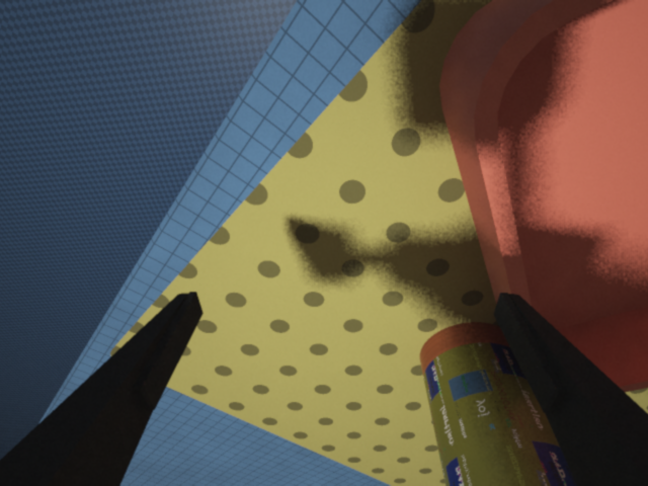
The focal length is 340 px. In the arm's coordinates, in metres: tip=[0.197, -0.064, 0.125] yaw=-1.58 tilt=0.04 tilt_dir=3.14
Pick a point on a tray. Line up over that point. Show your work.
Tray: pixel (624, 174)
Going straight down, the gripper lands at: (347, 196)
Offset right in the image ~ 0.117 m
Offset up in the image ~ 0.012 m
Image right, in the arm's axes = (cos(yaw), sin(yaw)) = (cos(-1.58), sin(-1.58)) = (-0.009, -1.000)
Image up, in the arm's axes = (-sin(yaw), cos(yaw)) = (1.000, -0.009)
Move = offset right * image right + offset up * image up = 0.117 * (-0.009, -1.000) + 0.012 * (1.000, -0.009) = (0.011, -0.117) m
New position = tip + move = (0.197, -0.064) + (0.011, -0.117) = (0.208, -0.181) m
Distance to move = sqrt(0.011**2 + (-0.117)**2) = 0.118 m
Already lined up (within 0.02 m)? 0.118 >= 0.02, so no
